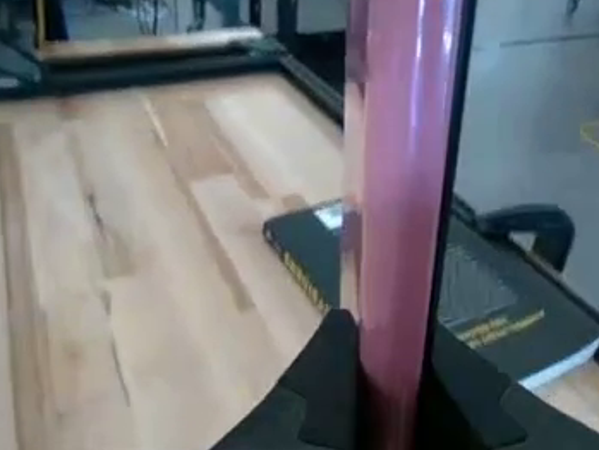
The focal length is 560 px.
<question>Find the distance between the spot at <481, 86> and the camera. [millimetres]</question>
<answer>3066</answer>
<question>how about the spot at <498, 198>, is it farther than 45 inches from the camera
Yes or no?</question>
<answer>Yes.</answer>
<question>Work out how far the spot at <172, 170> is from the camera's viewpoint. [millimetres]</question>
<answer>522</answer>
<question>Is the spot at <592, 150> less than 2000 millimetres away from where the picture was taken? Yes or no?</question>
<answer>No.</answer>
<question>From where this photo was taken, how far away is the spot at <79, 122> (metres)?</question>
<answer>0.592</answer>
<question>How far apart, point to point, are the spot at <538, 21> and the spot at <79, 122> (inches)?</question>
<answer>173.6</answer>
